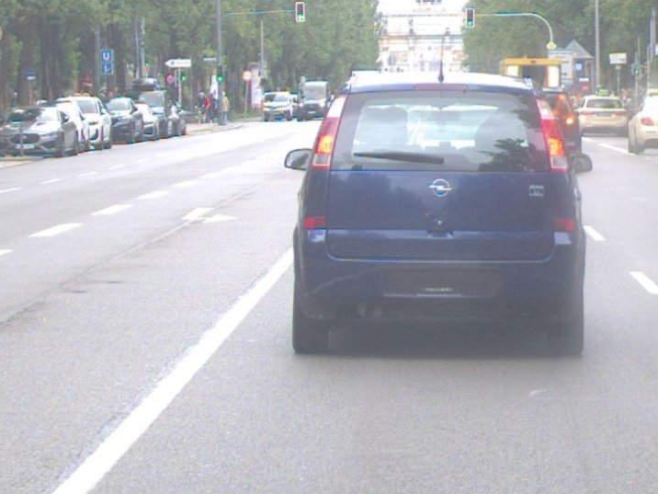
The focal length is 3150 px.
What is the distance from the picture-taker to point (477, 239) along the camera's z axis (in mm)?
17024

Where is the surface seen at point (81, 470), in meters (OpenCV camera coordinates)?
(-0.98, 0.87, 12.51)

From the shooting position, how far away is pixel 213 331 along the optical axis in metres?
19.5

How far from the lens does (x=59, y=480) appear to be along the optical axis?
39.9 ft

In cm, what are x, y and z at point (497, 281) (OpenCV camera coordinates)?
(91, 19, 1705)

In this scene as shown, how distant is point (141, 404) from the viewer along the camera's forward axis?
50.0 feet

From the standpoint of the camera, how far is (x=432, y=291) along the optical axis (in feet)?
56.0

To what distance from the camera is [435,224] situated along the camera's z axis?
17.0m

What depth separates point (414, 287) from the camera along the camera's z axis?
55.0 feet

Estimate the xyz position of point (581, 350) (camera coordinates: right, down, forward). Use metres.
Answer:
(1.38, 0.56, 17.26)

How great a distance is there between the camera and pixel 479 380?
16558mm

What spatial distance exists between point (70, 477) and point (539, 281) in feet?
17.1

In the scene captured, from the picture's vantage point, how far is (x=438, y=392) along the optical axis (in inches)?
626

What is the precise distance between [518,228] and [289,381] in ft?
5.10

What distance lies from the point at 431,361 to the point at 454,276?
1042 mm
